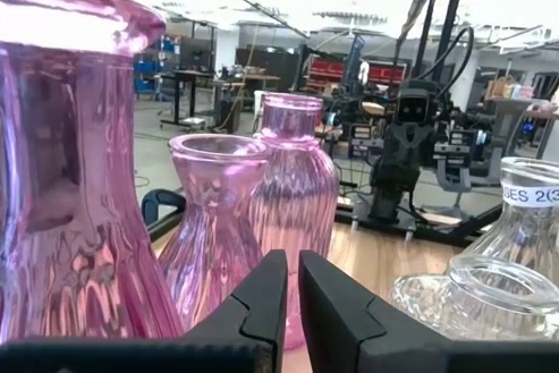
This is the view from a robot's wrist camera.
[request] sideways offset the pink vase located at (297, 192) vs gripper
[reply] Right 0.6 cm
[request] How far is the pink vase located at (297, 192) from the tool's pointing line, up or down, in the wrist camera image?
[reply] Up 0.1 cm
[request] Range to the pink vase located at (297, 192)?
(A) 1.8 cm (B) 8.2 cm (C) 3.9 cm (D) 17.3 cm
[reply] D
